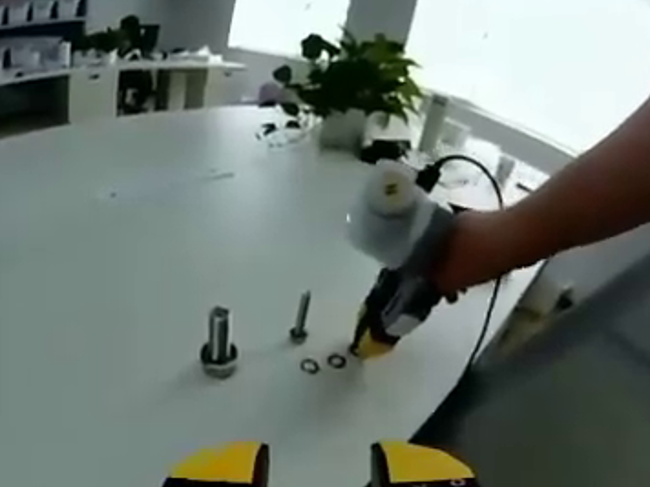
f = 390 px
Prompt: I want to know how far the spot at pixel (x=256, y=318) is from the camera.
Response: 41.9 centimetres.

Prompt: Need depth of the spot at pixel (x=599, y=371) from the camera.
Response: 25.3 centimetres.

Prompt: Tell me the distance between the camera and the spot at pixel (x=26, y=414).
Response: 23.6 centimetres.

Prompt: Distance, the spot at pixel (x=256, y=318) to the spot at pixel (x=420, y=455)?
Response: 34.3 centimetres.

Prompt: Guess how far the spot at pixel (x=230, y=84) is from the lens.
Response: 362.0 centimetres.

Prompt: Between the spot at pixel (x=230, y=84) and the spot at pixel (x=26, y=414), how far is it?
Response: 387.8 centimetres.

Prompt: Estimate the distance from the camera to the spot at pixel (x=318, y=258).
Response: 55.8 centimetres.

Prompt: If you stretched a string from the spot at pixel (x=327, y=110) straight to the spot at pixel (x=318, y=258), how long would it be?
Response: 62.1 centimetres.

